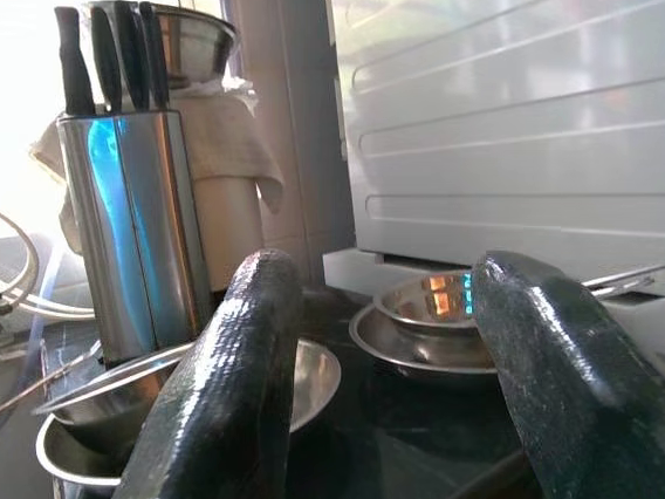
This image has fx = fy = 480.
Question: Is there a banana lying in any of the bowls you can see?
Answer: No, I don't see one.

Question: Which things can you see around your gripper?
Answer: Metal bowls, a knife block with knives, a cloth, white cables and a white panel.

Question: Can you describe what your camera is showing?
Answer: Two dark gripper fingers reach over a dark counter holding shiny metal bowls and a steel block of black-handled knives, with a white ridged panel behind on the right.

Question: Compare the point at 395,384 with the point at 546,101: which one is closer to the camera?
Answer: The point at 395,384

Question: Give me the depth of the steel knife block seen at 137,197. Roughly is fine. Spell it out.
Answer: Forty-four centimetres

